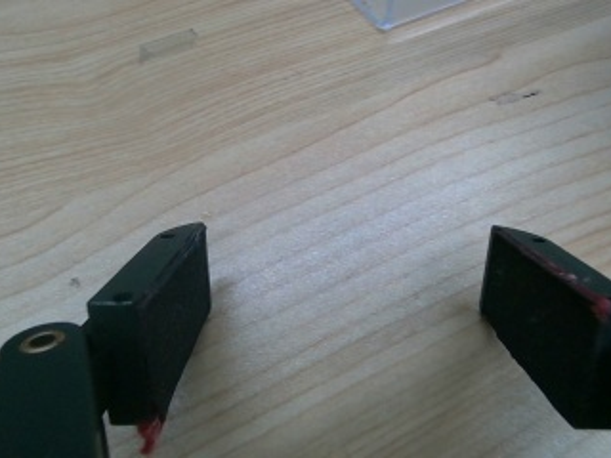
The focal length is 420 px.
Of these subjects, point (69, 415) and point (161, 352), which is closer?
point (69, 415)

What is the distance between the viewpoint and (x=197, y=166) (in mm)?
162

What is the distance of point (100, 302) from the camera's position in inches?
2.58

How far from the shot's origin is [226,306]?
13.6 centimetres

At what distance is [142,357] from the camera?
68 millimetres

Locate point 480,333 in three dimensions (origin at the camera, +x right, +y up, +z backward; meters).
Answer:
(0.051, -0.031, -0.121)

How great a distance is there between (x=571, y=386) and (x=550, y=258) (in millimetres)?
24

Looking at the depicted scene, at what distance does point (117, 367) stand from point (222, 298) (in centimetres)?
6.9

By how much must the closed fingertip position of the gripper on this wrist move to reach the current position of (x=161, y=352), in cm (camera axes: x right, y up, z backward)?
(-3.6, -1.4, 4.0)

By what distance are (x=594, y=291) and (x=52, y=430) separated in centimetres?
8.3

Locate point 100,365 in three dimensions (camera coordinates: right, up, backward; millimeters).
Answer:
(-34, -22, -67)

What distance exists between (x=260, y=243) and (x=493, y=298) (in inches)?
3.07

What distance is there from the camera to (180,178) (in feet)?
0.52

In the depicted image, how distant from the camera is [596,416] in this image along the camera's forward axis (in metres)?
0.07

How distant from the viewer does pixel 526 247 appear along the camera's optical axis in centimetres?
8.8

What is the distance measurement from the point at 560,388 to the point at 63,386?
0.08 meters

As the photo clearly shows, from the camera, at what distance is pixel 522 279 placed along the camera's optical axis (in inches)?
3.45

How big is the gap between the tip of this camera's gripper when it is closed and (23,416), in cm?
7.9

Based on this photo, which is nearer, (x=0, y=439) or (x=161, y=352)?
(x=0, y=439)

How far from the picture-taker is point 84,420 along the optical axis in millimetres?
50

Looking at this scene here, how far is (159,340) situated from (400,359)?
0.272 feet

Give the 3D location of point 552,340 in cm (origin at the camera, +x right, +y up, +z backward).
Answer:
(4.8, -2.2, -7.9)
